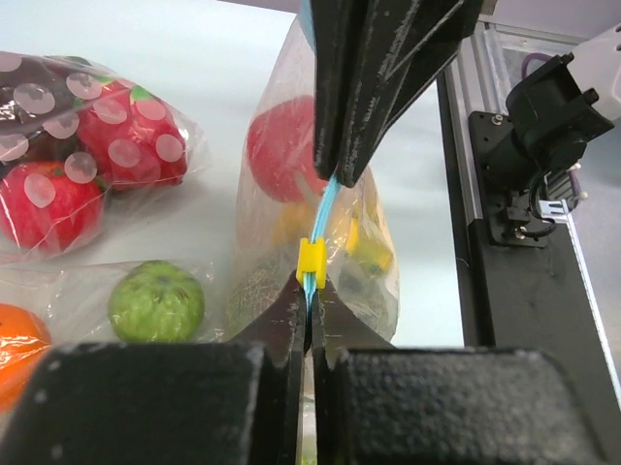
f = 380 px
From the look of it, the spot at (471,91) is 21 in from the camera.
The distance from the camera to the spot at (494,94) comes out to 21 in.
The camera sees the spot at (557,72) at a depth of 14 in.
Along the camera's viewing axis, the spot at (5,194) is 11 in out.
